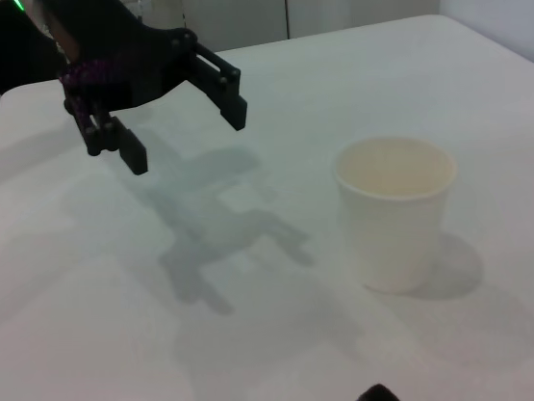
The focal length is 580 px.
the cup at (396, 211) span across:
6.2 centimetres
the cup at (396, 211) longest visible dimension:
9.9 centimetres
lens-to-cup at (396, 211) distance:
33.6 centimetres
